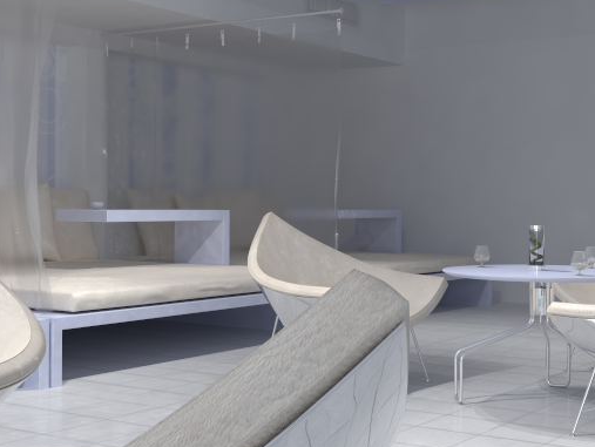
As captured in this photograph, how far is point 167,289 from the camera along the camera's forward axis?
16.8 feet

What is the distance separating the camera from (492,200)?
27.9ft

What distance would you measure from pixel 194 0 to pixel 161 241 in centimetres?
163

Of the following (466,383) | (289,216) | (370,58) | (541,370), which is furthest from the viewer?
(370,58)

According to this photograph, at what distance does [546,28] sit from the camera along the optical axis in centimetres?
821

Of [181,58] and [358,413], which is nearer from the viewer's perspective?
[358,413]

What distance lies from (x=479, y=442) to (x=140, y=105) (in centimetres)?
444

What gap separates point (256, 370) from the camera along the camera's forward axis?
0.67 m

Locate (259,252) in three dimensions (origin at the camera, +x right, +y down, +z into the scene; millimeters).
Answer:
(-162, 128, 4554)

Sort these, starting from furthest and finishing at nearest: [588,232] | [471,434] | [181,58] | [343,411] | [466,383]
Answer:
[588,232], [181,58], [466,383], [471,434], [343,411]

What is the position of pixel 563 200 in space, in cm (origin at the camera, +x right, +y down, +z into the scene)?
(212, -19, 814)

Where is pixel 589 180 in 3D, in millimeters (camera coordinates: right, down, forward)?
(2286, -340, 8009)

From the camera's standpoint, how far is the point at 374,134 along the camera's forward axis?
9160 mm

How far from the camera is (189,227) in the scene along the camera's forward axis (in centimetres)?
686

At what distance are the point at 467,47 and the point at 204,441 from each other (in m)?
8.28

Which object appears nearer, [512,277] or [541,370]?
[512,277]

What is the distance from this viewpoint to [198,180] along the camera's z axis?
6948 mm

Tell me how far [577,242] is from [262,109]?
2.95 m

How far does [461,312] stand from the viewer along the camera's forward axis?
25.0 feet

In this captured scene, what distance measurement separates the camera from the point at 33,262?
4638 mm

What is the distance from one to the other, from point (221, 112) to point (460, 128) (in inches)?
102

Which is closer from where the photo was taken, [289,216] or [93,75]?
[289,216]

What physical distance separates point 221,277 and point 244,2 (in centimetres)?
241
